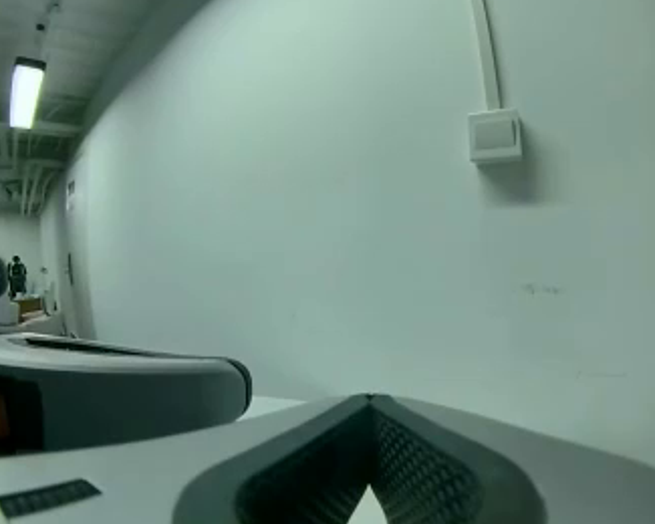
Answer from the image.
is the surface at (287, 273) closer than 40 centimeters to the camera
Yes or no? No
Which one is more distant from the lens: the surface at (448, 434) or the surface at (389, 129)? surface at (389, 129)
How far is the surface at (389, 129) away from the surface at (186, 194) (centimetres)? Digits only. 85.2
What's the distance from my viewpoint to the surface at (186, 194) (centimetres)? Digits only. 112.4
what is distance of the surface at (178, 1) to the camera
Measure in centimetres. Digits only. 123.3
